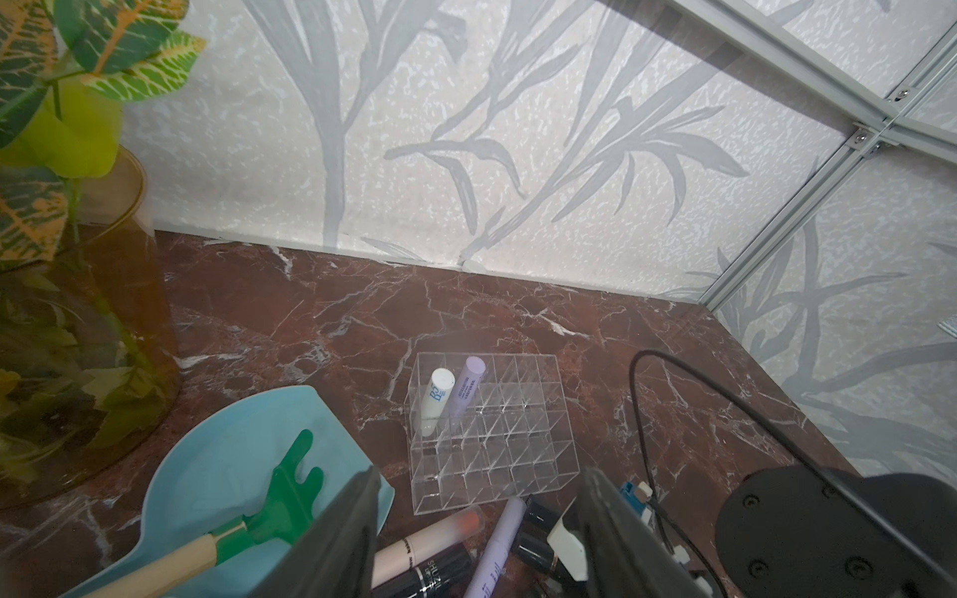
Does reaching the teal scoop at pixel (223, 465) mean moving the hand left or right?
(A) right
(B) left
B
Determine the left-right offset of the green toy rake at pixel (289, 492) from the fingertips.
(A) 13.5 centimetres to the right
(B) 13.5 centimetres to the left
B
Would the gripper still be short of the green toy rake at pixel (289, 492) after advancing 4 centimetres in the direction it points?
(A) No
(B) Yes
B
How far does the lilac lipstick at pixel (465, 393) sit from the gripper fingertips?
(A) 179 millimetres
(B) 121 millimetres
A
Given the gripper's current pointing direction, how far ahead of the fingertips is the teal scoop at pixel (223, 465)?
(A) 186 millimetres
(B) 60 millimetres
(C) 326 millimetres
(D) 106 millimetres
D
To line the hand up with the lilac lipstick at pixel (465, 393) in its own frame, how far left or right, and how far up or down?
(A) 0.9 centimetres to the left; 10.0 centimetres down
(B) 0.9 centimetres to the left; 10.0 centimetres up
A
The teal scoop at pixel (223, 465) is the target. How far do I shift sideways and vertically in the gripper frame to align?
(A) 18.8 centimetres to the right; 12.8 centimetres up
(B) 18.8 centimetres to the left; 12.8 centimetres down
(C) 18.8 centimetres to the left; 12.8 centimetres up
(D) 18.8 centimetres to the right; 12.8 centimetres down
B
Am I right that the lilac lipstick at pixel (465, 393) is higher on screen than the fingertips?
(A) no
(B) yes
B
